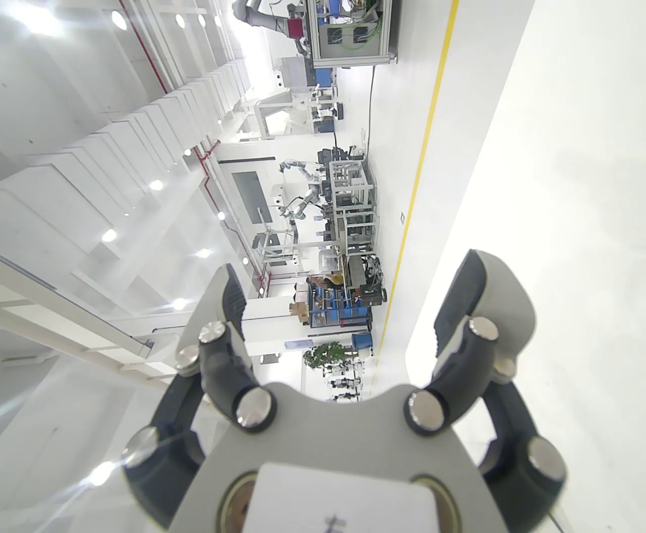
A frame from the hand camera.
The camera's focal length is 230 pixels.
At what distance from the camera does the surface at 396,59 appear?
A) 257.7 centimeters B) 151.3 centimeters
A)
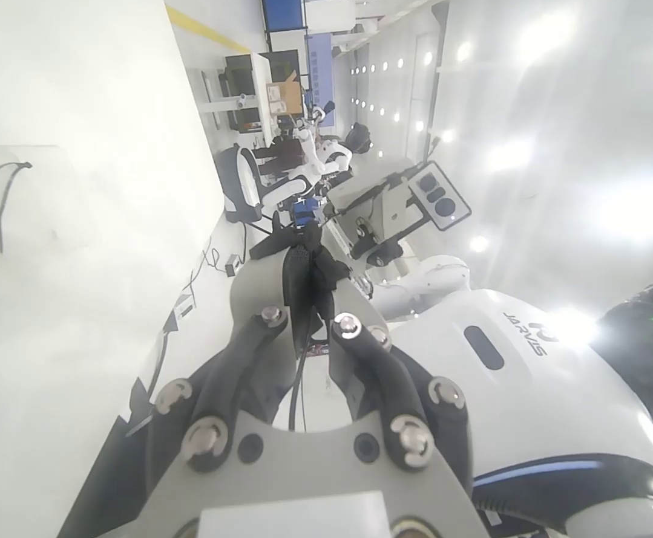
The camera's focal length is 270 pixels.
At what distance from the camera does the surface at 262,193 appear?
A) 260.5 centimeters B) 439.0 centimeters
A)
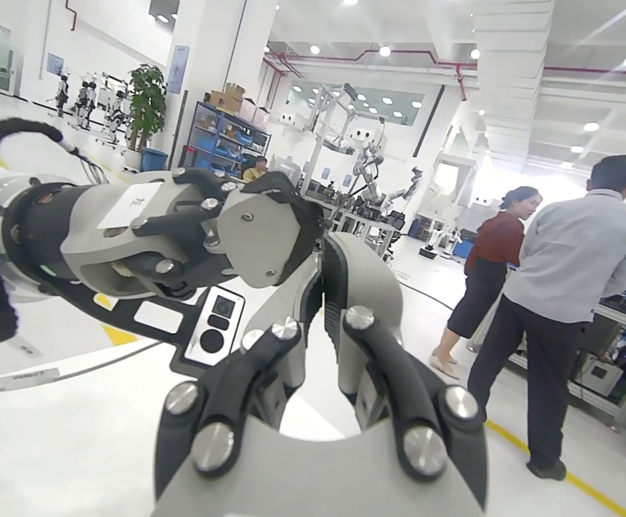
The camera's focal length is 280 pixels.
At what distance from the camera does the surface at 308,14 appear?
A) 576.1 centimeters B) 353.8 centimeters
A)
